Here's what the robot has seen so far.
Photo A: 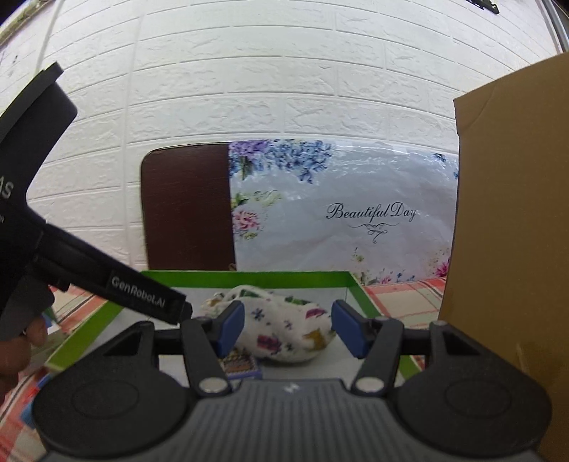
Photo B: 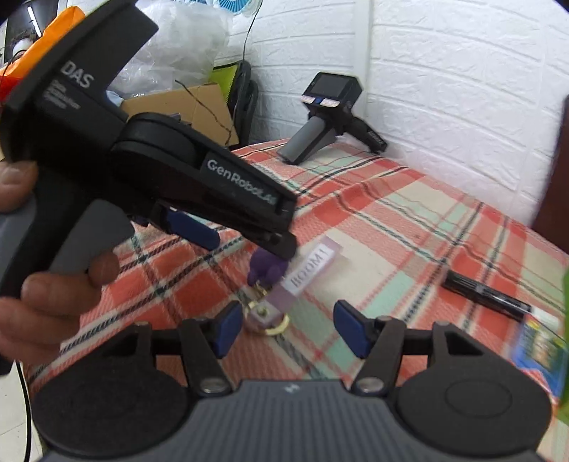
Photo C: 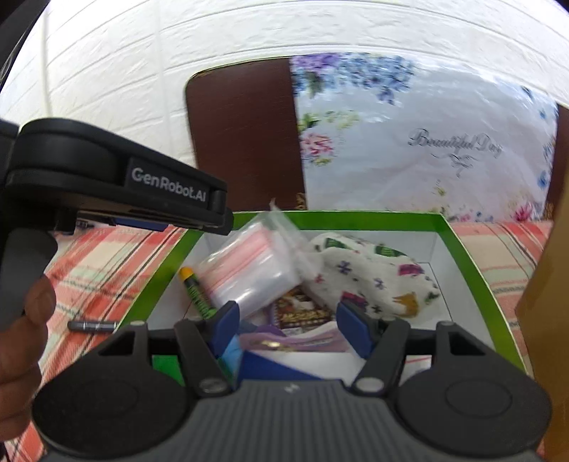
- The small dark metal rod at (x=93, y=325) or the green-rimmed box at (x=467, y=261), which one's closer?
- the green-rimmed box
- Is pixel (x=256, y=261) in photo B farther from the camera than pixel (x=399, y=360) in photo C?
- yes
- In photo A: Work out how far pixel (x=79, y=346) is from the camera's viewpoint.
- 6.5 in
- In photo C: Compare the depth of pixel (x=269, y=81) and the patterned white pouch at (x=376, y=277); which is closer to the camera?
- the patterned white pouch at (x=376, y=277)
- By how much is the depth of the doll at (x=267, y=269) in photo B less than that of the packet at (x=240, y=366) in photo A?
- 1.5 in
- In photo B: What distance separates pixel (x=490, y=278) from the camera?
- 8.1 in
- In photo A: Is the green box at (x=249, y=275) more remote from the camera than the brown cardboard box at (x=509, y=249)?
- yes
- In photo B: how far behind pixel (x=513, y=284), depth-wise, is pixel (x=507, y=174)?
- 4.6 in
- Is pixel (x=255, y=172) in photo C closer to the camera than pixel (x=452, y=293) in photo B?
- no
